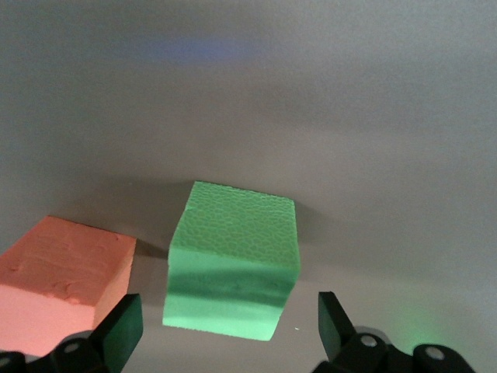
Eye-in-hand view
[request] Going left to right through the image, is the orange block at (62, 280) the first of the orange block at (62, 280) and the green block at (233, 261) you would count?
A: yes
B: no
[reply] A
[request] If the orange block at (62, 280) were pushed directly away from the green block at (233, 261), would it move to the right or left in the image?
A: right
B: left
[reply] B
